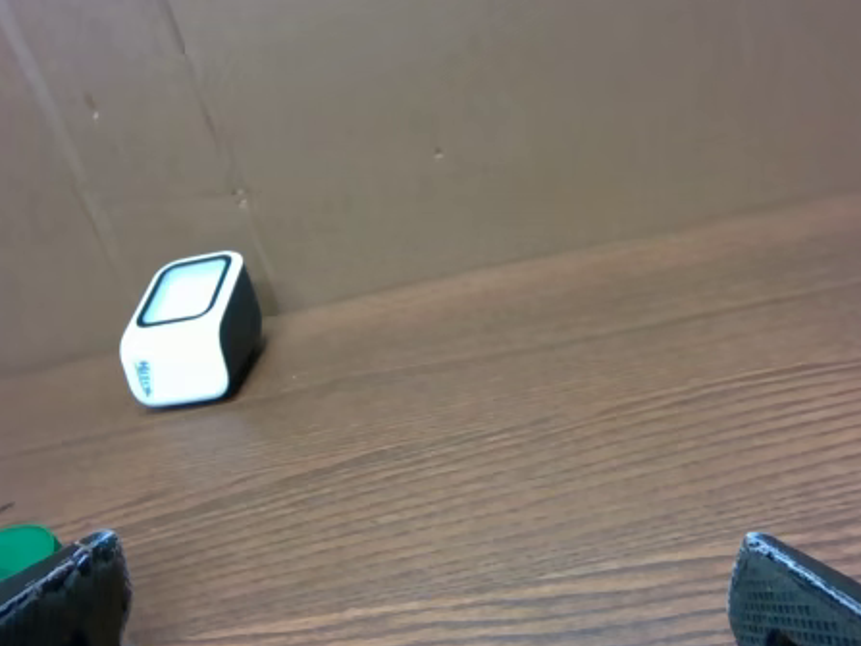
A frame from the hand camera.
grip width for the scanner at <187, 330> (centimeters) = 11.9
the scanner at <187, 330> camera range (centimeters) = 49.1
